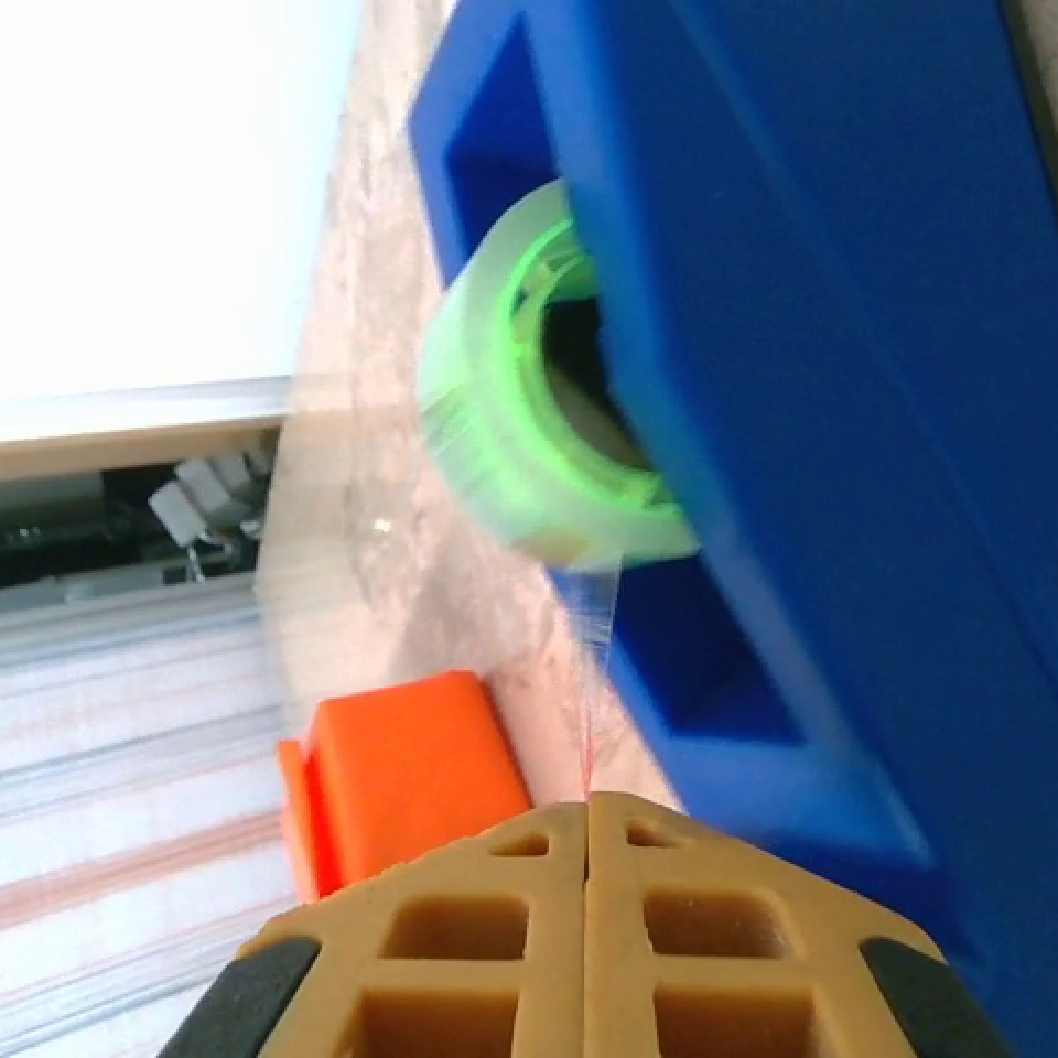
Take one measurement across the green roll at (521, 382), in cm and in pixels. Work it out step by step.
Actual size: about 3.8 cm
Opposite edges: (474, 254), (591, 571)
Size in the image = sqrt((591 - 474)^2 + (571 - 254)^2) = 338 px
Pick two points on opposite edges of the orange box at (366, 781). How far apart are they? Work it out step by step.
Actual size: about 7.9 cm
Opposite edges: (284, 814), (500, 730)
Size in the image = sqrt((500 - 284)^2 + (814 - 730)^2) = 232 px
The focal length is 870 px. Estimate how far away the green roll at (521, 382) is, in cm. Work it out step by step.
Distance = focal length * actual size / size in the image = 870 * 3.8 / 338 = 9.8 cm
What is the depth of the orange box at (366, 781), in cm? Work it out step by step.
Distance = focal length * actual size / size in the image = 870 * 7.9 / 232 = 29.6 cm
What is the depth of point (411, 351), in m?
0.357
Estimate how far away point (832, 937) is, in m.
0.064
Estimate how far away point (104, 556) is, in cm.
304.2
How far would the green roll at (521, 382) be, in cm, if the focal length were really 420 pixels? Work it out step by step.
Distance = focal length * actual size / size in the image = 420 * 3.8 / 338 = 4.7 cm
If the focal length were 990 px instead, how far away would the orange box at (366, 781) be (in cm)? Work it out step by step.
Distance = focal length * actual size / size in the image = 990 * 7.9 / 232 = 33.7 cm
